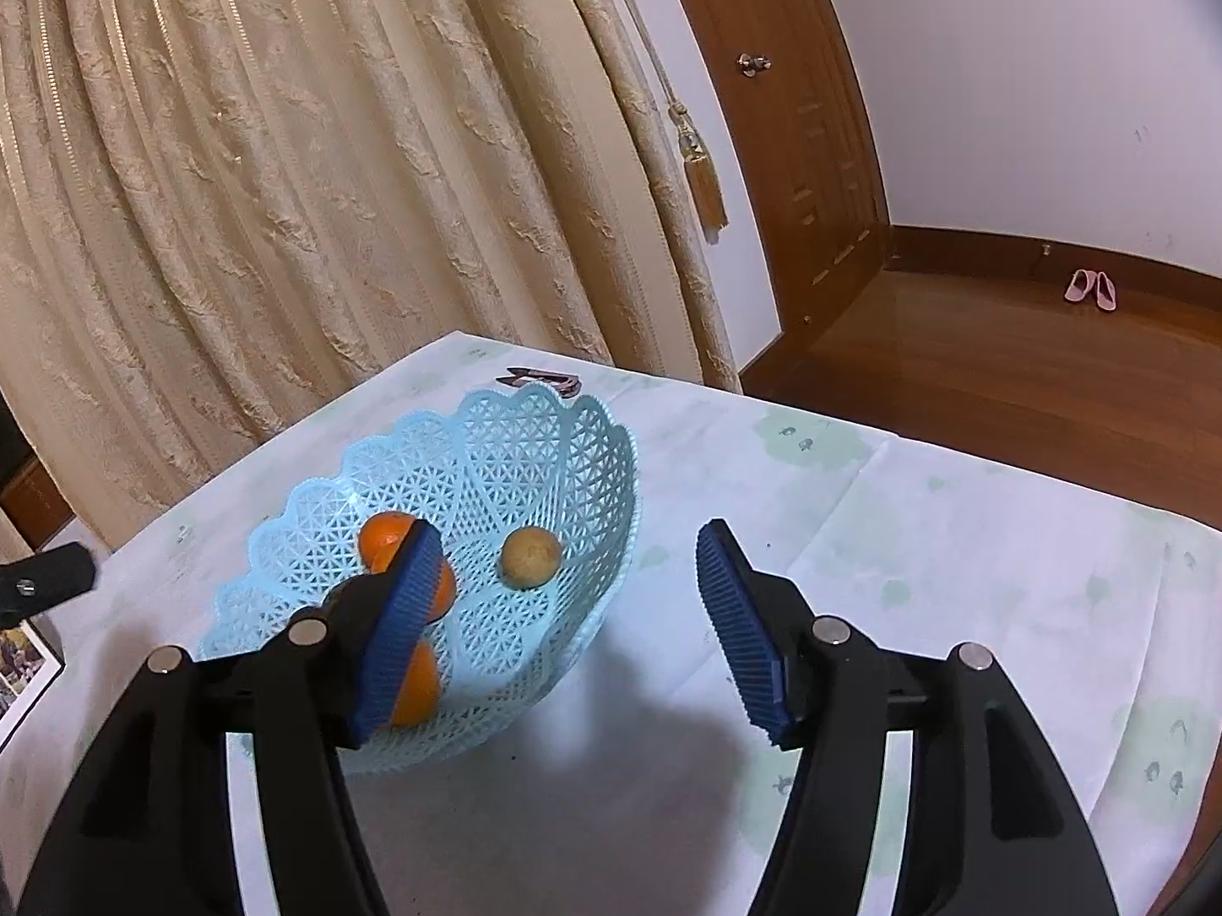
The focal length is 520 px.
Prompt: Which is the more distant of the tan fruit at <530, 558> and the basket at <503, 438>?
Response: The basket, it's more distant.

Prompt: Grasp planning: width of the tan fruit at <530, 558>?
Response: Close to 2.6 cm.

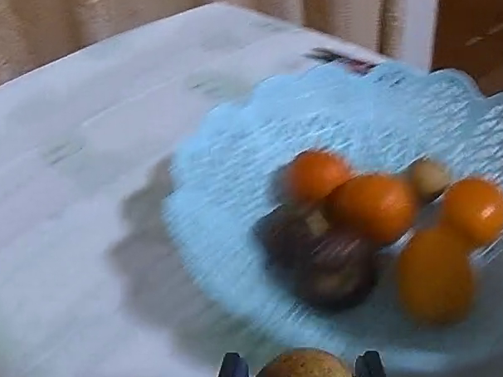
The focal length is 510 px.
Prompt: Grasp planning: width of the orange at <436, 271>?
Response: Close to 3.5 cm.

